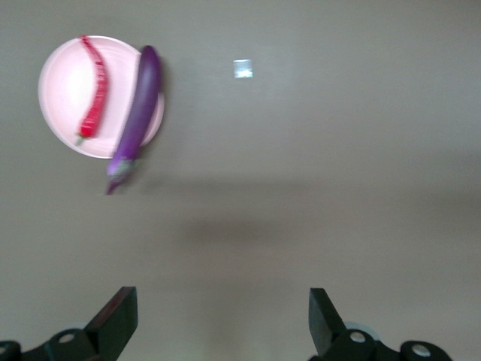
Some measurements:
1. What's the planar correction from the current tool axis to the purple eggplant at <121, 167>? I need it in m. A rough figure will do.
0.19 m to the left and 0.06 m up
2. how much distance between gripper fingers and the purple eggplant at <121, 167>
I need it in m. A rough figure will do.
0.38 m
